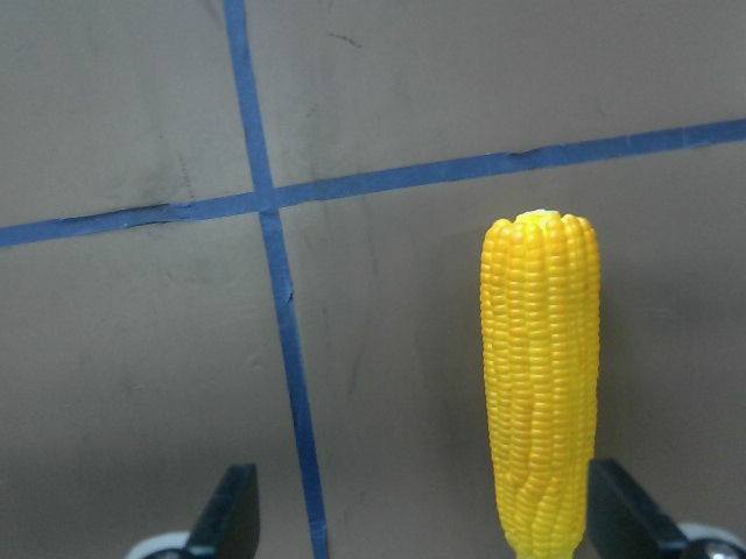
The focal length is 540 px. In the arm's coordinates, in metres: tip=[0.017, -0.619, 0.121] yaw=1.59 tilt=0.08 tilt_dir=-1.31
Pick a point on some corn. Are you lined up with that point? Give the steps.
Corn: at (540, 285)
Spot straight below the gripper: (418, 364)
Gap right in the picture: about 0.051 m
Gap up in the picture: about 0.047 m
Picture right, in the arm's axes = (cos(yaw), sin(yaw)) = (cos(1.59), sin(1.59)) = (-0.019, 1.000)
Picture up, in the arm's axes = (-sin(yaw), cos(yaw)) = (-1.000, -0.019)
Move = gap right * picture right + gap up * picture up = 0.051 * (-0.019, 1.000) + 0.047 * (-1.000, -0.019) = (-0.048, 0.050) m
New position = tip + move = (0.017, -0.619) + (-0.048, 0.050) = (-0.031, -0.569) m
Length of the move = sqrt((-0.048)^2 + 0.050^2) = 0.069 m
Lined up (within 0.02 m)? 0.069 >= 0.02, so no
